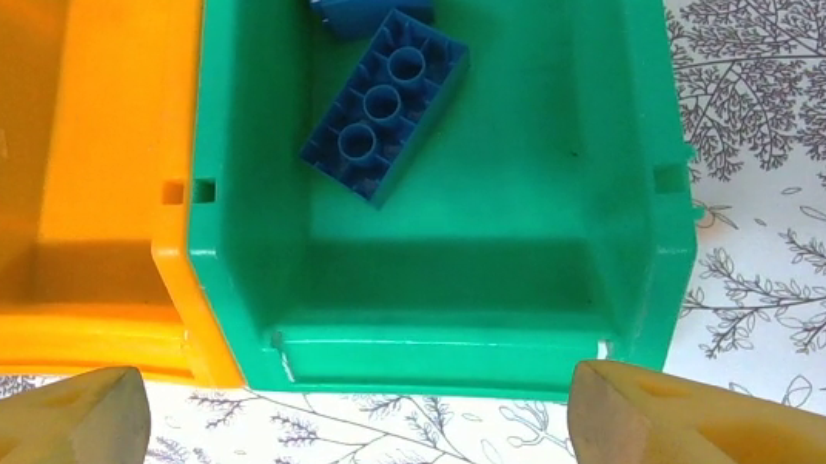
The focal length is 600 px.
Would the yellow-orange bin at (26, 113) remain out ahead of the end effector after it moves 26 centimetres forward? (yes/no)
no
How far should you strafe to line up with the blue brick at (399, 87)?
right: 0.6 inches
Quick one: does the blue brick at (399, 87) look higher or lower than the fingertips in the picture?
higher
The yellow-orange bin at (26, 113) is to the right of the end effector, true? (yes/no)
no
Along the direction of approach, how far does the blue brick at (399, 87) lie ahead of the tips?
5.1 inches
